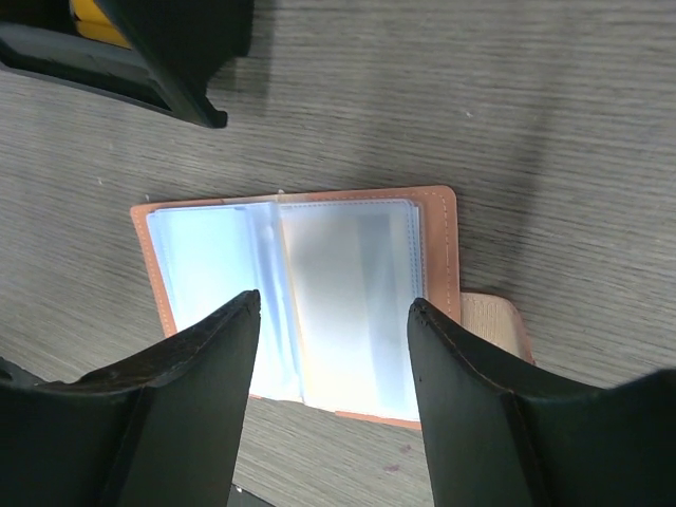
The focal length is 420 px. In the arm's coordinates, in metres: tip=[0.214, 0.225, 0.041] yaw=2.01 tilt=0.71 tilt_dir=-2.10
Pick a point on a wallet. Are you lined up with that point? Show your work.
Wallet: at (339, 263)
Spot straight below the gripper: (358, 281)
Error right in the image ≈ -0.009 m
Error up in the image ≈ 0.006 m
Image right, in the arm's axes = (cos(yaw), sin(yaw)) = (cos(2.01), sin(2.01)) = (-0.425, 0.905)
Image up, in the arm's axes = (-sin(yaw), cos(yaw)) = (-0.905, -0.425)
Move = error right × image right + error up × image up = -0.009 × (-0.425, 0.905) + 0.006 × (-0.905, -0.425) = (-0.002, -0.011) m
Target = tip + move = (0.214, 0.225) + (-0.002, -0.011) = (0.212, 0.214) m
Distance to move = √((-0.002)² + (-0.011)²) = 0.011 m
Lined up (within 0.02 m)? 0.011 < 0.02, so yes
